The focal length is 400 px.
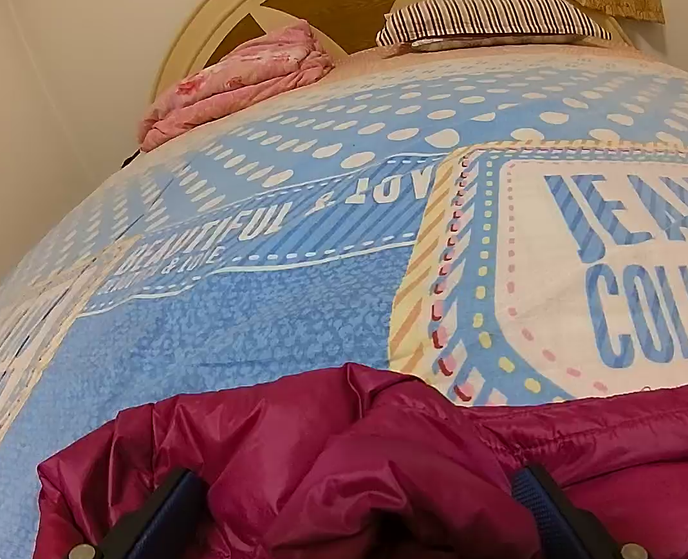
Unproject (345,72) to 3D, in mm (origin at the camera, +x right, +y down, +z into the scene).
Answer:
(2, -542, 927)

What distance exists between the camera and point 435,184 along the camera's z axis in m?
0.250

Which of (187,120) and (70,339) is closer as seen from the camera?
(70,339)

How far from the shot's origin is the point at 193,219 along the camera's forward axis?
0.343 metres

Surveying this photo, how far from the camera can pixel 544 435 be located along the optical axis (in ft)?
0.302

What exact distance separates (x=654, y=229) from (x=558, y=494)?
16.5cm

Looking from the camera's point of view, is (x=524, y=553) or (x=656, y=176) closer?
(x=524, y=553)

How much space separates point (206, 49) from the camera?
4.227 ft

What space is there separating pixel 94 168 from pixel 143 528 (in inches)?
83.56

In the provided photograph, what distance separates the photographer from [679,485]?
0.070 meters

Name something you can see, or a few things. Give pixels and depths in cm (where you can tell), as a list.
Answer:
- folded pink quilt (233, 81): 94.4 cm
- striped pillow (493, 17)
- magenta quilted puffer jacket (415, 480): 6.9 cm

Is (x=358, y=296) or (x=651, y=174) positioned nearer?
(x=358, y=296)

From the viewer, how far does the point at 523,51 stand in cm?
73.2

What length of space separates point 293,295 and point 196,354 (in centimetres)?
5.6

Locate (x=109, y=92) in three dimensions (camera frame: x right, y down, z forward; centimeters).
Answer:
(-103.8, -90.5, 142.2)

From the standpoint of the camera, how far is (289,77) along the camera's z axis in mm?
929

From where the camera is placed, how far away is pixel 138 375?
0.186 metres

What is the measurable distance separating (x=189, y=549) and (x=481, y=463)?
0.080 meters
